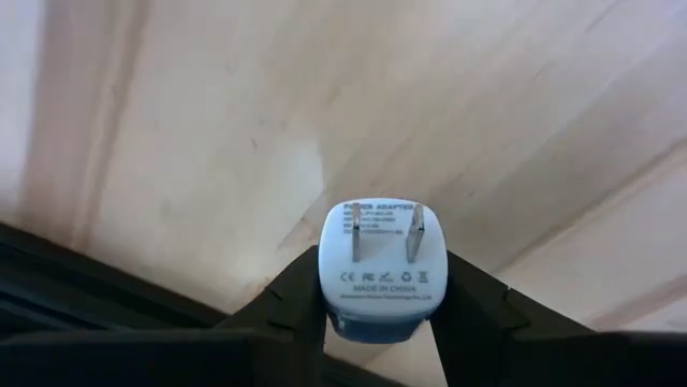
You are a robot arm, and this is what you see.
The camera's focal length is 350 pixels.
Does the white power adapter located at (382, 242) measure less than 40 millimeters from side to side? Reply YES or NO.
YES
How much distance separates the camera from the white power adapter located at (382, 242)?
84 millimeters
